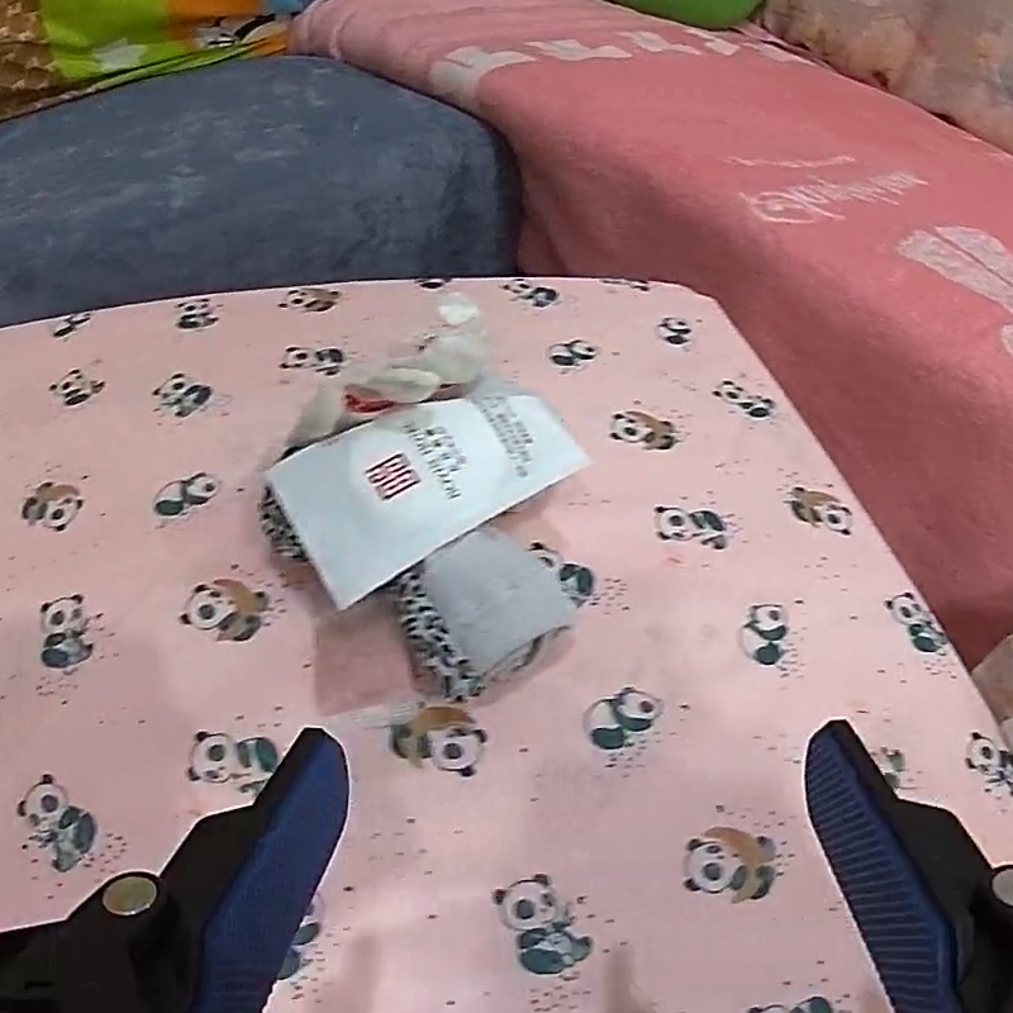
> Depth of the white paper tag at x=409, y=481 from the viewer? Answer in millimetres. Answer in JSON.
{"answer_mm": 278}
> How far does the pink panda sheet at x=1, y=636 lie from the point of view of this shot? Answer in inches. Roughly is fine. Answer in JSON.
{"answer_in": 10}
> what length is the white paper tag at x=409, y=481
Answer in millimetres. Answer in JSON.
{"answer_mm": 105}
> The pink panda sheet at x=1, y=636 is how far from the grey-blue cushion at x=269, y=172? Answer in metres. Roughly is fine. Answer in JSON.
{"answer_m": 0.48}
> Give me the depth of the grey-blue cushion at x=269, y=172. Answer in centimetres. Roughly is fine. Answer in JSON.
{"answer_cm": 58}
